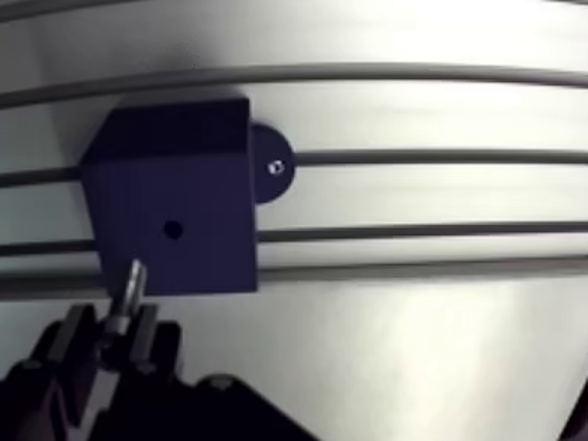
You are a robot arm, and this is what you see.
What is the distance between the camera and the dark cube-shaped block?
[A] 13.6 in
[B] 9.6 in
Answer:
[B] 9.6 in
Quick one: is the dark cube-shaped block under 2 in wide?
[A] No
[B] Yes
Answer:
[A] No
